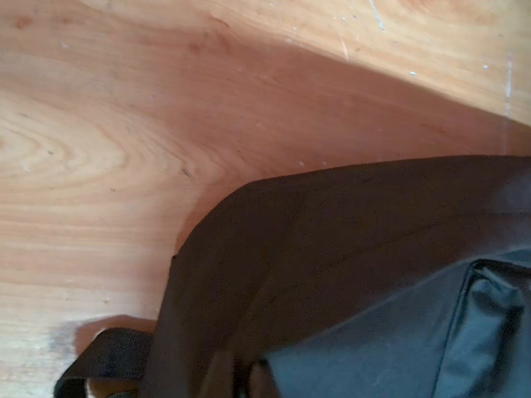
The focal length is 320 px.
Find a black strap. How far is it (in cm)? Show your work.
Pixel: (115, 356)
Edge pixels: (71, 364), (137, 381)
Span in pixels = sqrt((137 - 71)^2 + (381 - 364)^2) = 68 px
Actual span: about 3.9 cm
Distance = focal length * actual span / span in pixels = 320 * 3.9 / 68 = 18.4 cm
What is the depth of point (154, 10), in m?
0.20
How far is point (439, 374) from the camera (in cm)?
23.9
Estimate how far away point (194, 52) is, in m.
0.21
